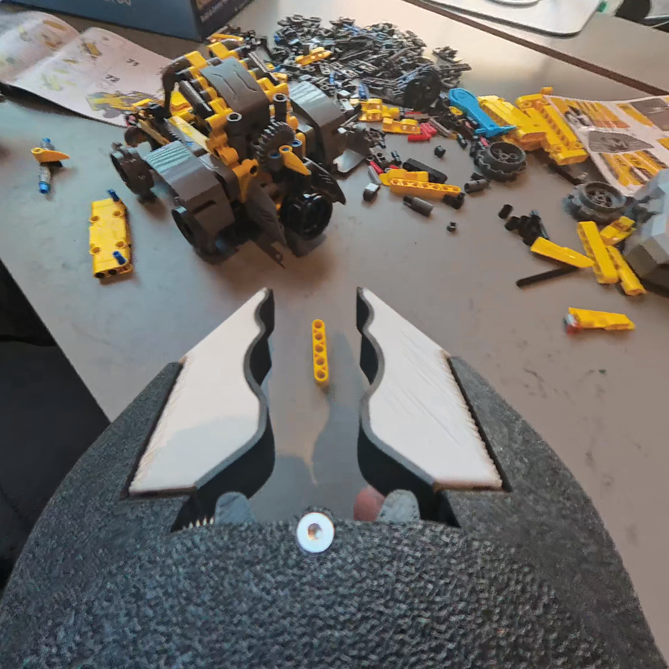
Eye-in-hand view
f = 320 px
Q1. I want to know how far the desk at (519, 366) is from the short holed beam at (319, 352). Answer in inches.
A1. Around 4.7 in, point to point.

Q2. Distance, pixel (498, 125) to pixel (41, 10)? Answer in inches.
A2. Roughly 23.3 in in a straight line.

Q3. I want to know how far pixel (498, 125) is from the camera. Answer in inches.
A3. Roughly 12.0 in from the viewpoint.

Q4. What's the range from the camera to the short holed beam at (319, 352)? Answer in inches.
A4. The short holed beam at (319, 352) sits about 7.6 in away.

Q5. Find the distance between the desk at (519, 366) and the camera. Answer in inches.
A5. Approximately 8.0 in.

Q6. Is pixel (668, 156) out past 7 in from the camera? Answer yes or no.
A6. yes

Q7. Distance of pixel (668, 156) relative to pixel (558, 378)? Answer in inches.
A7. Around 10.9 in, point to point.

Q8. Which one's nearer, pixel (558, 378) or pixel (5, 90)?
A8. I'd say pixel (558, 378).

